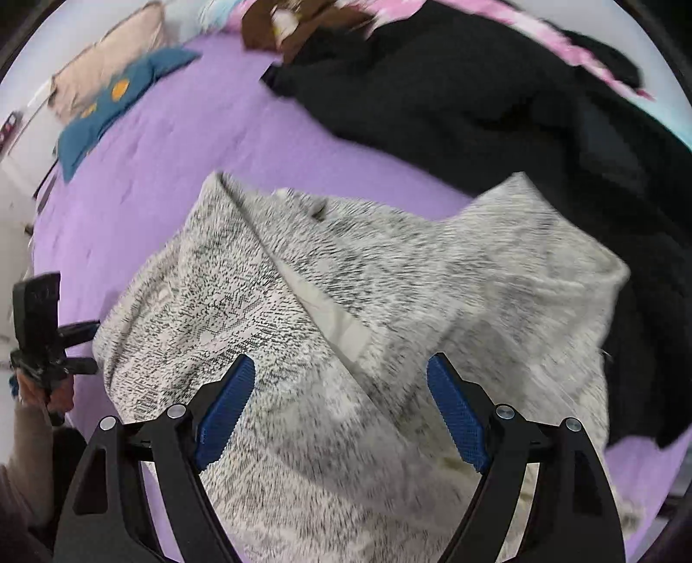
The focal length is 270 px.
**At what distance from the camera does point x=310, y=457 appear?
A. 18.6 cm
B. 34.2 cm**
A. 18.6 cm

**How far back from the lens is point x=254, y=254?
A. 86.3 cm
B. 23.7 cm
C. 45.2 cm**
B. 23.7 cm

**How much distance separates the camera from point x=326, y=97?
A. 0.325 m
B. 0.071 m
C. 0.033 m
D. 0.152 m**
A. 0.325 m

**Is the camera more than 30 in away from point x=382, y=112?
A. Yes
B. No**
B. No

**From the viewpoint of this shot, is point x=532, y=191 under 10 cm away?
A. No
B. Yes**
A. No

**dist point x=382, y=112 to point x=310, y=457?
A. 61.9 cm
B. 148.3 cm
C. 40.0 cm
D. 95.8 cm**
C. 40.0 cm

